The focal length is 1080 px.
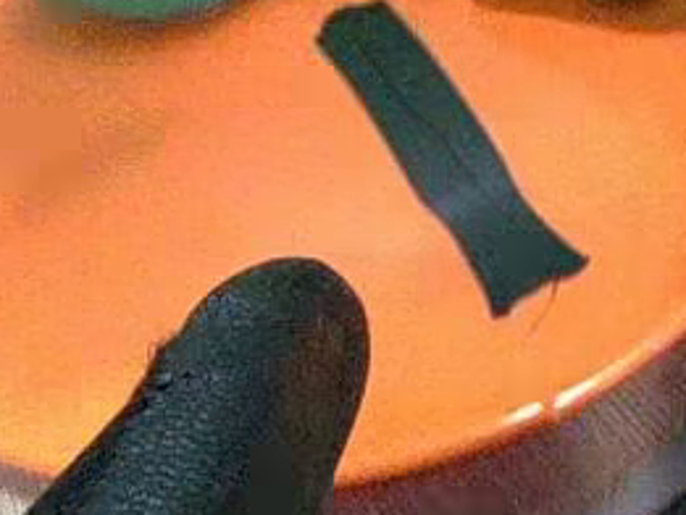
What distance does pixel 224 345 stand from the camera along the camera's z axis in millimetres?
82

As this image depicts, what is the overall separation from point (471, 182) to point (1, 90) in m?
0.12

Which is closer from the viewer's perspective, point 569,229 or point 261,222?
point 569,229

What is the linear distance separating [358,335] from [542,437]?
0.07 meters

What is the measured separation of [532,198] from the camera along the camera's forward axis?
179 mm

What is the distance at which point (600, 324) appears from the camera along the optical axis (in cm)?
15.4

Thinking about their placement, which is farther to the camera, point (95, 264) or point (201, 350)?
point (95, 264)

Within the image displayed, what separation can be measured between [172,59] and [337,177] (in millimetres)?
60

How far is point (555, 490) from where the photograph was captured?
0.16 metres

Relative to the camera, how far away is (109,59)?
24.8 centimetres

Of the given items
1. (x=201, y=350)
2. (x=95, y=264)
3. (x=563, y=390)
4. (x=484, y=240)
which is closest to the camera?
(x=201, y=350)

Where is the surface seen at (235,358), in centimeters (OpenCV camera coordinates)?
(-0.8, 0.7, 8.1)

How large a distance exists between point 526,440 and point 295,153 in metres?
0.08

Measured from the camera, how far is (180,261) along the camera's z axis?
0.20 meters

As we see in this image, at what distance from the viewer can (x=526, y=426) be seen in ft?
0.47

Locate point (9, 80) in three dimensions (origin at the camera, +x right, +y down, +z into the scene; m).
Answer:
(-0.074, -0.040, 0.253)

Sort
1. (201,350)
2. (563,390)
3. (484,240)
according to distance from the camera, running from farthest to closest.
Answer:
(484,240) > (563,390) > (201,350)

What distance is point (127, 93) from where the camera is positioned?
238 mm

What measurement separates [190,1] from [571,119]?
0.331 feet

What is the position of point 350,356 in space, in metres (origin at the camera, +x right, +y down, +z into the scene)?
(0.001, 0.009, 0.102)

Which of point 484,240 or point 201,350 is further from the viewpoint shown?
point 484,240

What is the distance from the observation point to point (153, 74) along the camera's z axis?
9.41 inches
